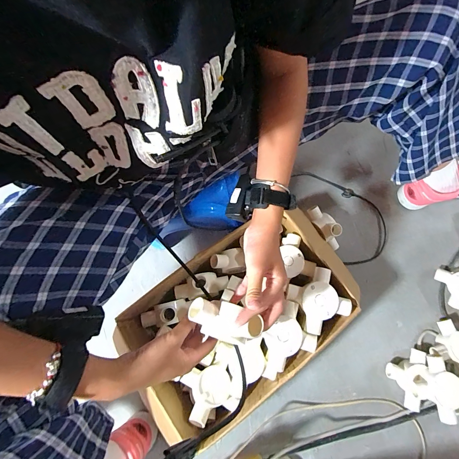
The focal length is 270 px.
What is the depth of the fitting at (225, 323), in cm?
35.6
